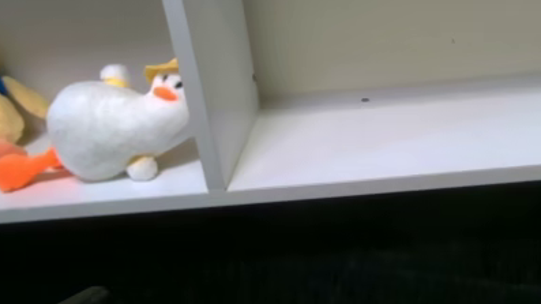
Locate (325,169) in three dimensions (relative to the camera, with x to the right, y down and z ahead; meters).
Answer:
(0.041, 0.013, 0.324)

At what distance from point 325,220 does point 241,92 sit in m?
0.14

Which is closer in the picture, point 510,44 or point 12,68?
point 510,44

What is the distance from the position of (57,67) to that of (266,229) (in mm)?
259

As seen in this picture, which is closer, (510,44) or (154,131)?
(154,131)

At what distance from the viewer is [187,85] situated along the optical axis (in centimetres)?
29.8

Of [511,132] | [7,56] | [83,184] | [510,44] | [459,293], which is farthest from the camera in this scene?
[7,56]

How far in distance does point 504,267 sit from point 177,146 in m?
0.28

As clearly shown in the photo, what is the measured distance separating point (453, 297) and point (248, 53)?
0.29 metres

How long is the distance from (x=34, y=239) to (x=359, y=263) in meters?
0.34

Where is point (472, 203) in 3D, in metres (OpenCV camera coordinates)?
(0.185, 0.047, 0.388)

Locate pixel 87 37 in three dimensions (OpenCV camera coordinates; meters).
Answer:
(-0.170, -0.108, 0.451)

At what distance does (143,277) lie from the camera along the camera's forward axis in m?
0.40

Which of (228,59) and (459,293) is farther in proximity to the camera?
(228,59)

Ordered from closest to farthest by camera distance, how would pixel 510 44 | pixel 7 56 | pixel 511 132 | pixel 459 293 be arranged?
pixel 459 293, pixel 511 132, pixel 510 44, pixel 7 56

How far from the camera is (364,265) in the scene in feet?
1.15

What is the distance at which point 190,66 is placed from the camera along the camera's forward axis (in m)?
0.29

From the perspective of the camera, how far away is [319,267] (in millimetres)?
361

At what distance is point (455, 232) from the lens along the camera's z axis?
0.36 m

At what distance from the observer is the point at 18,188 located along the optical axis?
37.3 cm

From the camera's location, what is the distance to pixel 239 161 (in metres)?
0.36

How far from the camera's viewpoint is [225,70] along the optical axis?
0.36 meters

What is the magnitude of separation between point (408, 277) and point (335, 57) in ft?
0.77
